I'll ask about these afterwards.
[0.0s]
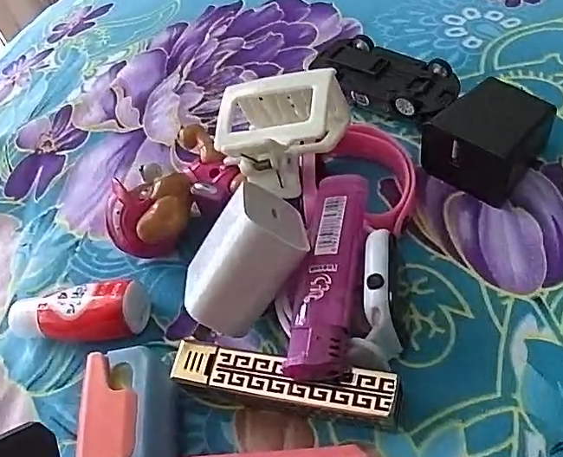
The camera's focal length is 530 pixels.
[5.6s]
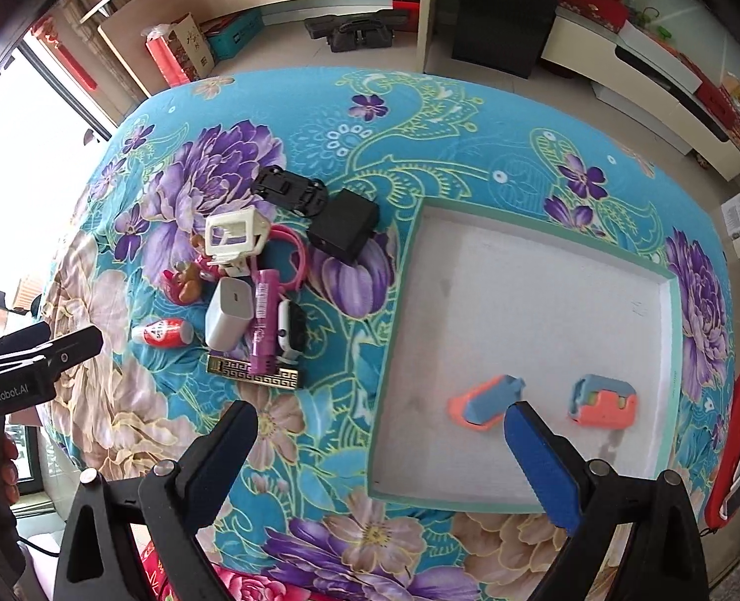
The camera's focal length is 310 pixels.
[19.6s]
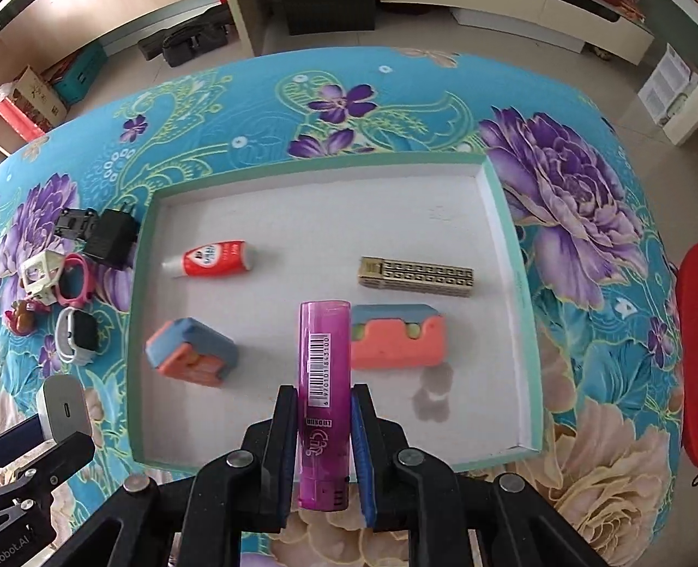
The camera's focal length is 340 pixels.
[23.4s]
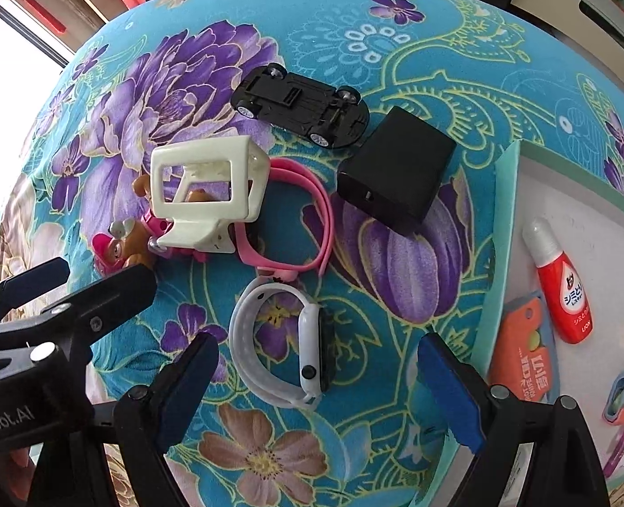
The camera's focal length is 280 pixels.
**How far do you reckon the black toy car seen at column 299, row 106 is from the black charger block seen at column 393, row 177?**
That's roughly 61 mm.

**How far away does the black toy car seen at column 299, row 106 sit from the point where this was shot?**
Roughly 125 mm.

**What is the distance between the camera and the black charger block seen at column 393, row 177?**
The camera is 111 mm from the black charger block seen at column 393, row 177.

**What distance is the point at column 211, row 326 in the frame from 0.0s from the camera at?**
Depth: 185 mm.

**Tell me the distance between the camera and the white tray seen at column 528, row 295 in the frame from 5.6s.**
Depth: 231 mm.

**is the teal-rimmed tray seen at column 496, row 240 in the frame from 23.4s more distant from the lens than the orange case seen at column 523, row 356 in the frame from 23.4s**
yes

